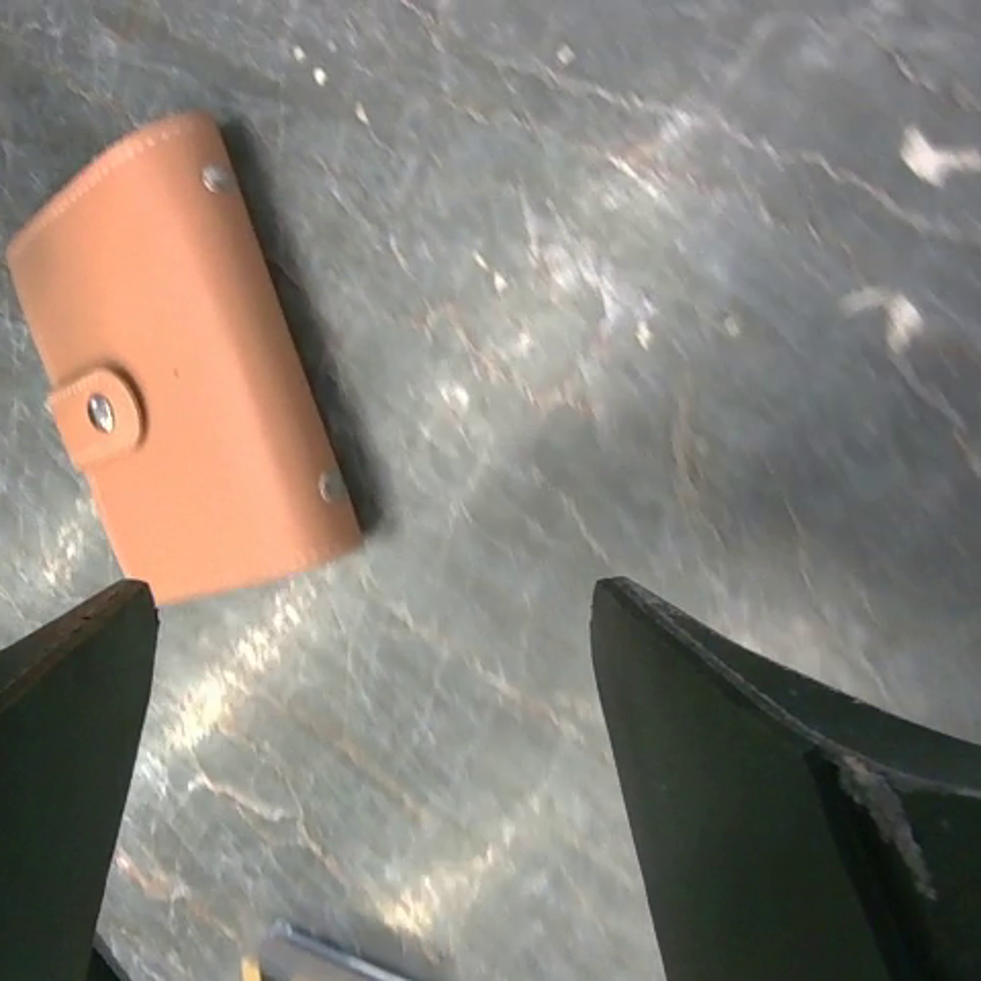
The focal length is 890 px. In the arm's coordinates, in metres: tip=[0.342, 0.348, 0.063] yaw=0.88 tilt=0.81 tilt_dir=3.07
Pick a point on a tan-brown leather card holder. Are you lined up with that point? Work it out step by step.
Tan-brown leather card holder: at (182, 407)
Where the gripper would land if lowered vertically: (501, 520)
Gap right in the image ≈ -0.072 m
Gap up in the image ≈ 0.022 m
Image right, in the arm's axes = (cos(yaw), sin(yaw)) = (cos(0.88), sin(0.88)) = (0.637, 0.771)
Image up, in the arm's axes = (-sin(yaw), cos(yaw)) = (-0.771, 0.637)
Move = gap right · image right + gap up · image up = -0.072 · (0.637, 0.771) + 0.022 · (-0.771, 0.637) = (-0.063, -0.041) m
Target = tip + move = (0.342, 0.348) + (-0.063, -0.041) = (0.279, 0.307) m
Distance to move = √((-0.063)² + (-0.041)²) = 0.075 m
Lined up (within 0.02 m)? 0.075 ≥ 0.02, so no
